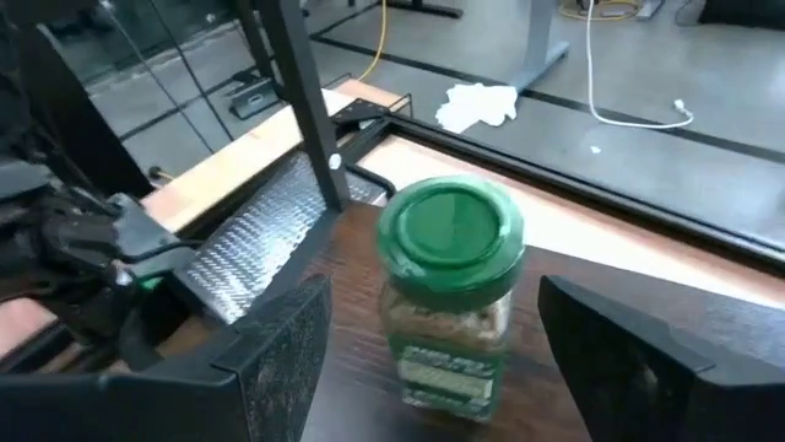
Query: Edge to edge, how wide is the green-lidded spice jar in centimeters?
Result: 4.1 centimeters
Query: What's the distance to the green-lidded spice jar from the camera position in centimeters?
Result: 10.7 centimeters
